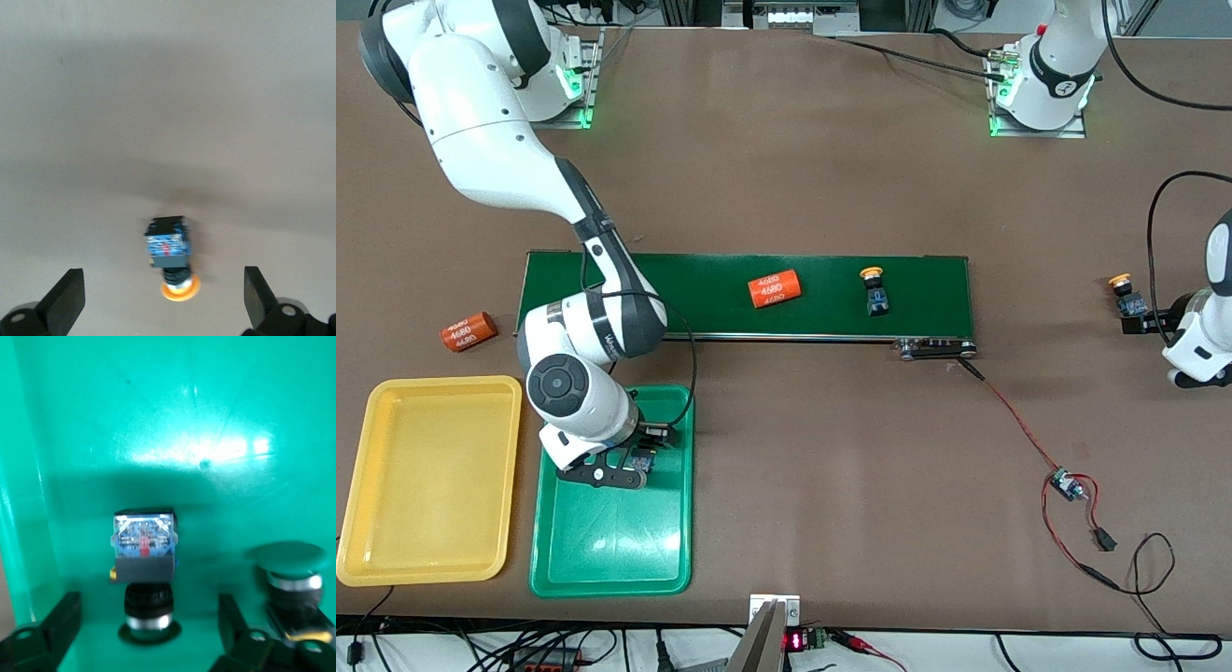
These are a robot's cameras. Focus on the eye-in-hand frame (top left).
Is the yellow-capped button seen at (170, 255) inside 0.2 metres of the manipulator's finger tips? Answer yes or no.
yes
